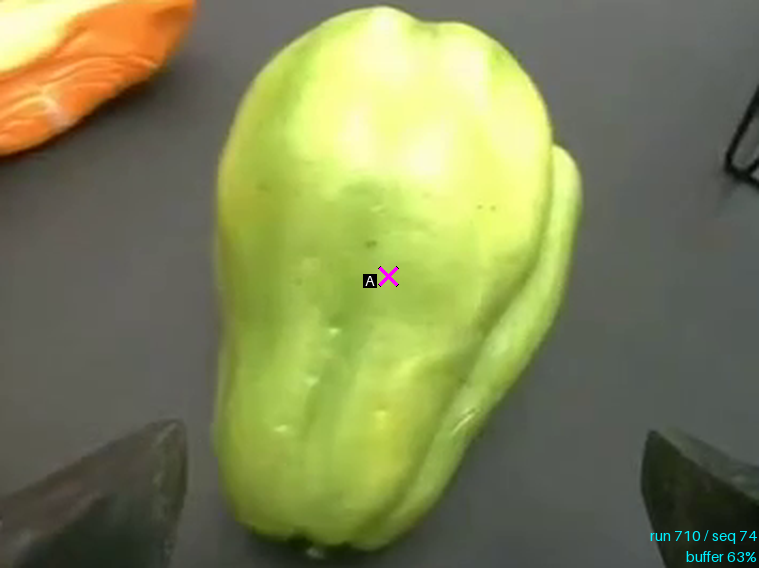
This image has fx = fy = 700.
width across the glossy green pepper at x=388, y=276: 64 millimeters
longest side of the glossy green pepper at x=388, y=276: 94 millimeters
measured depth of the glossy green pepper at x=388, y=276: 111 millimeters
